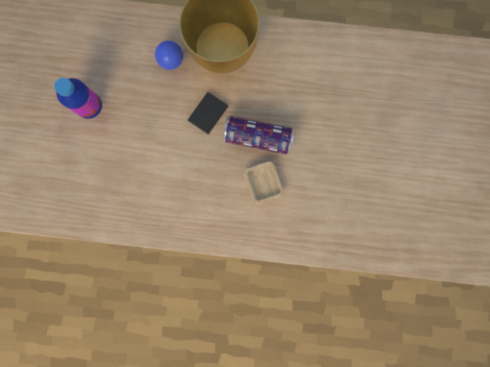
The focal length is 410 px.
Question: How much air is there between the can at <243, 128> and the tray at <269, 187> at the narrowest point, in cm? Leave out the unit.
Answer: 2.1

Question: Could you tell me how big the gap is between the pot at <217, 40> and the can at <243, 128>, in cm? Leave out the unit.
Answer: 8.5

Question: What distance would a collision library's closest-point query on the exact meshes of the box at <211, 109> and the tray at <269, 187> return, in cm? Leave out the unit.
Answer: 10.7

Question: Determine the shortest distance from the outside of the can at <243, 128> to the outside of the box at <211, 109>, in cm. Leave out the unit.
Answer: 1.8

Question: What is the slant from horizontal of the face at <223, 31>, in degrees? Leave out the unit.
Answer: 0

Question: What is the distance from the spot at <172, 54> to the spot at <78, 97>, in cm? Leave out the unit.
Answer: 19.4

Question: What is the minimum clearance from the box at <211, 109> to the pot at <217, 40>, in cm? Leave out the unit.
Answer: 3.9

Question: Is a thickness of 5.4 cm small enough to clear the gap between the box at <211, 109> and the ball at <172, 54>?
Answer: Yes.

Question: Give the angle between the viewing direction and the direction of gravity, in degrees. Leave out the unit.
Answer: 6

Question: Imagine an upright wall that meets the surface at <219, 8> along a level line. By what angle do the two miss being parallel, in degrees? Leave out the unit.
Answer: 13

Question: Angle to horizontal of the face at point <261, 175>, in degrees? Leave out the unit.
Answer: 0

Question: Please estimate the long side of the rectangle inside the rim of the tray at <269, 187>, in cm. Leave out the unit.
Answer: 6.2

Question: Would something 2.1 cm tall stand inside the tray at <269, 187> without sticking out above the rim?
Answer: No.

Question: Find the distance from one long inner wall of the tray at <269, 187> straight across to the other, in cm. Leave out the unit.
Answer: 5.1

